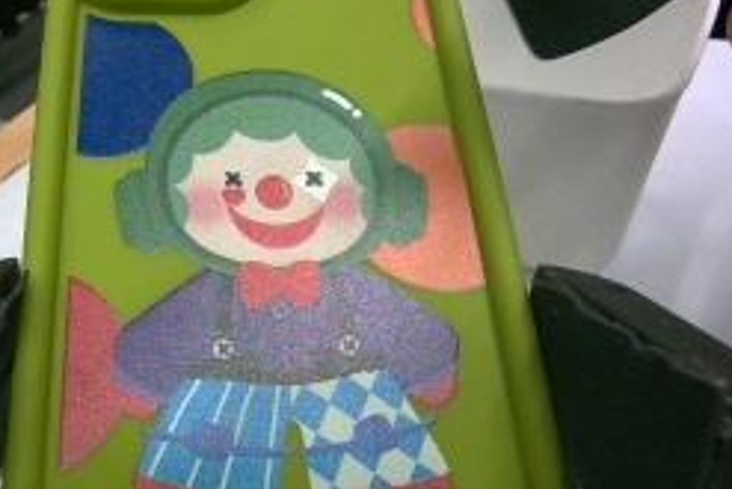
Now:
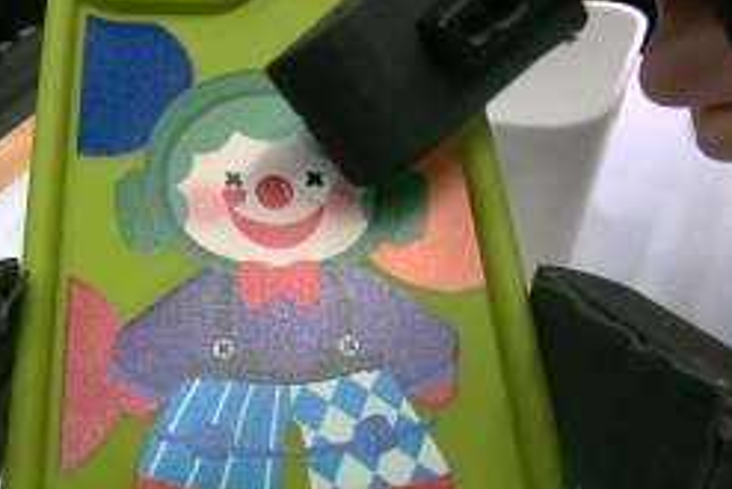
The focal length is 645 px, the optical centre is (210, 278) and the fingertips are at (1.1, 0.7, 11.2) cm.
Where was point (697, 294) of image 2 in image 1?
out of view
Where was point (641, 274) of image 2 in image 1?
[693, 258]
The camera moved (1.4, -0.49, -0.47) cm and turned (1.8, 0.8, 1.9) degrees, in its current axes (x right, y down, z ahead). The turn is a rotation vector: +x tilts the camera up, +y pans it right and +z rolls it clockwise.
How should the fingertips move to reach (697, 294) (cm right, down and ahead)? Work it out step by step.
Match in image 1: out of view, so can't triangulate
Estimated depth ≈ 26.8 cm
Right of the camera ≈ 20.5 cm
Down from the camera ≈ 0.7 cm
Offset = (right, down, depth) − fingertips = (20.5, 0.7, 26.8) − (1.1, 0.7, 11.2) = (19.4, 0.0, 15.6) cm
Between the fingers? no
